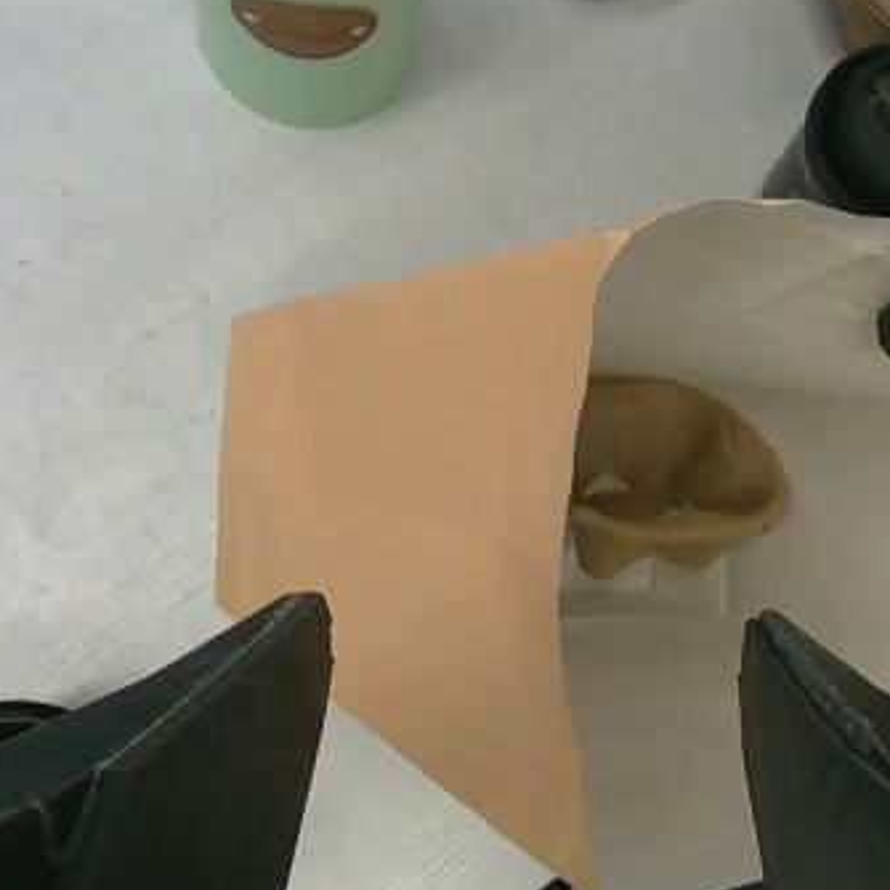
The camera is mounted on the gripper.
Q: From the wrist camera's view, which side of the green cup faces away from the gripper: right or left? Return JSON.
A: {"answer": "left"}
Q: When laying out callouts, which side of the green cup, right or left, is nearer the gripper? Return JSON.
A: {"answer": "right"}
